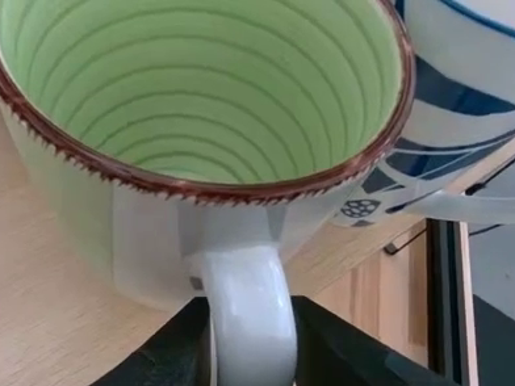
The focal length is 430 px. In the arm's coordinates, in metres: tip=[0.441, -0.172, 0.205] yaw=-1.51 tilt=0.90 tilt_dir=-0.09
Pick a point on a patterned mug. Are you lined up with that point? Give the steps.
Patterned mug: at (206, 113)
Spot straight below the gripper: (253, 311)
Error right in the image ≈ -0.012 m
Error up in the image ≈ 0.072 m
Image right, in the arm's axes = (cos(yaw), sin(yaw)) = (cos(-1.51), sin(-1.51)) = (0.061, -0.998)
Image up, in the arm's axes = (-sin(yaw), cos(yaw)) = (0.998, 0.061)
Move = error right × image right + error up × image up = -0.012 × (0.061, -0.998) + 0.072 × (0.998, 0.061) = (0.071, 0.016) m
Target = tip + move = (0.441, -0.172) + (0.071, 0.016) = (0.512, -0.156) m
Distance to move = √(0.071² + 0.016²) = 0.073 m
Lined up (within 0.02 m)? 0.073 ≥ 0.02, so no
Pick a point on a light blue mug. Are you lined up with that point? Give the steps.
Light blue mug: at (513, 53)
Spot straight below the gripper: (253, 311)
Error right in the image ≈ 0.052 m
Error up in the image ≈ 0.049 m
Image right, in the arm's axes = (cos(yaw), sin(yaw)) = (cos(-1.51), sin(-1.51)) = (0.061, -0.998)
Image up, in the arm's axes = (-sin(yaw), cos(yaw)) = (0.998, 0.061)
Move = error right × image right + error up × image up = 0.052 × (0.061, -0.998) + 0.049 × (0.998, 0.061) = (0.052, -0.049) m
Target = tip + move = (0.441, -0.172) + (0.052, -0.049) = (0.493, -0.221) m
Distance to move = √(0.052² + (-0.049)²) = 0.071 m
Lined up (within 0.02 m)? 0.071 ≥ 0.02, so no
